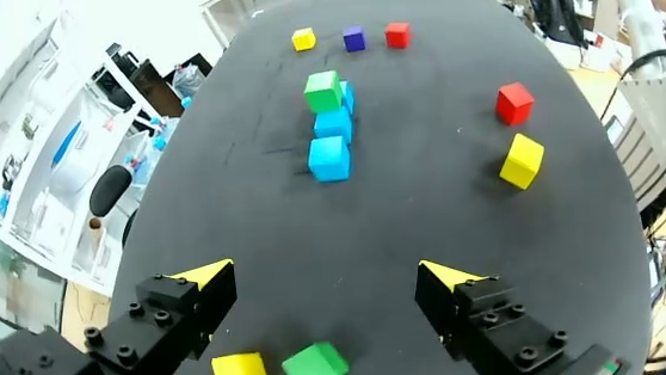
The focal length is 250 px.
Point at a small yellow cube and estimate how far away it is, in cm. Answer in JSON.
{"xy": [303, 38], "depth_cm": 39.7}
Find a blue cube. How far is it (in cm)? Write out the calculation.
Pixel: (327, 160)
Endpoints: (328, 137), (328, 180)
Size in the image = 180 - 137 = 43 px
Physical size ≈ 4.0 cm
Distance from the camera = focal length · physical size / size in the image = 250 · 4.0 / 43 = 23.3 cm
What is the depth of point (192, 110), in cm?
43.3
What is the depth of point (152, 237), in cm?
27.9
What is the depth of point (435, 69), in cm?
28.8
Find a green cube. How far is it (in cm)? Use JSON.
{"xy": [321, 90], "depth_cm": 23.2}
